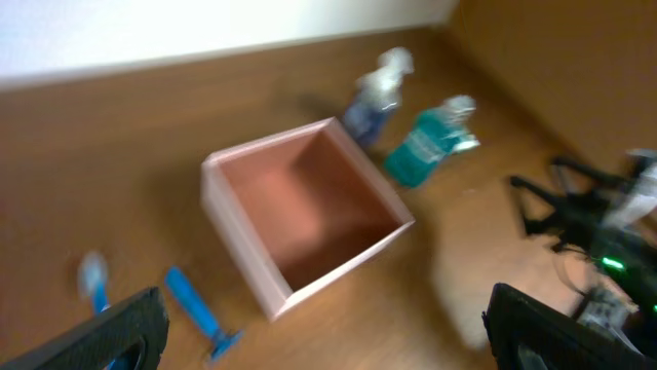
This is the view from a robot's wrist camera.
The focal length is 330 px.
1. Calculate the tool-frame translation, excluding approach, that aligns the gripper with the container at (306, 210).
1.4 inches left, 7.2 inches down
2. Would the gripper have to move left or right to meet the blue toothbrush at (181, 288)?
left
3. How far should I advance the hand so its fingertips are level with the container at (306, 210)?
14.4 inches
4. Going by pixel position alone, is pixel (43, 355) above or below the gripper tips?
below
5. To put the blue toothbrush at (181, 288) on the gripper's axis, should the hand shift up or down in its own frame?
down
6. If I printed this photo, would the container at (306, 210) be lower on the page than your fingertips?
no
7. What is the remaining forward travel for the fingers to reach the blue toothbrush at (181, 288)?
8.6 inches
